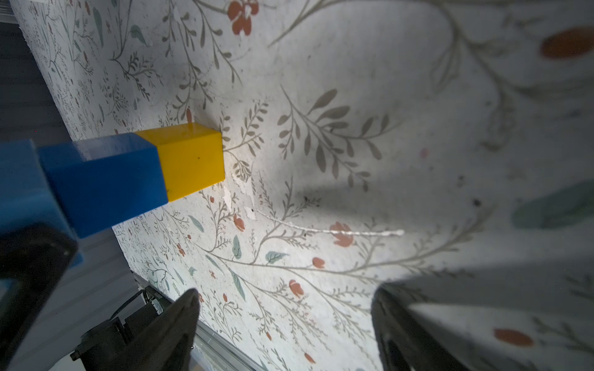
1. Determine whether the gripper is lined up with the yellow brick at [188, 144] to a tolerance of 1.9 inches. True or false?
false
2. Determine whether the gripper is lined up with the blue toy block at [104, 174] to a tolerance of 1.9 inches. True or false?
false
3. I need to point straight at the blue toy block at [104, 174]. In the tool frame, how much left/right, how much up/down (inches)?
3.3 inches to the left, 1.9 inches up
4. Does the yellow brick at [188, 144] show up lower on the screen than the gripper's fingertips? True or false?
false
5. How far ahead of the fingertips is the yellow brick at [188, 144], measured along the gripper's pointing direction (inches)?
2.0 inches
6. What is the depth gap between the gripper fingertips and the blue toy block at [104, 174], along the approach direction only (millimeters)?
21 millimeters
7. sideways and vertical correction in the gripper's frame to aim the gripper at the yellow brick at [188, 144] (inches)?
2.2 inches to the left, 2.1 inches up
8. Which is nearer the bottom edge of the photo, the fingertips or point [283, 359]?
point [283, 359]
